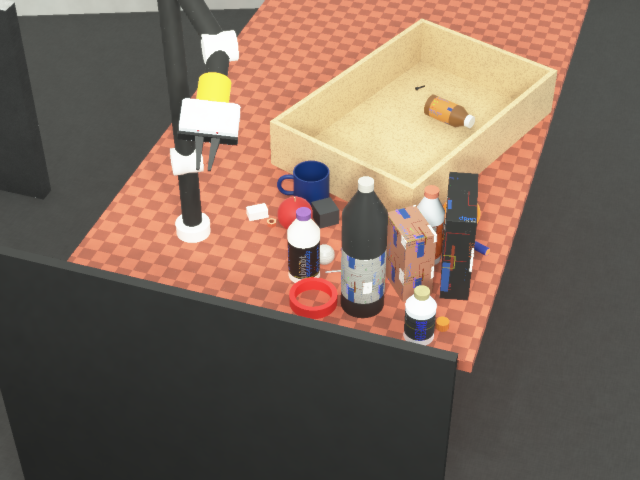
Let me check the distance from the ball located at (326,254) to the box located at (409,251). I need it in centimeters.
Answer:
22 cm.
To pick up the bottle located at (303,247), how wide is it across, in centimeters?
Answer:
6 cm.
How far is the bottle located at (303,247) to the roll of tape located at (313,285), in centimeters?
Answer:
9 cm.
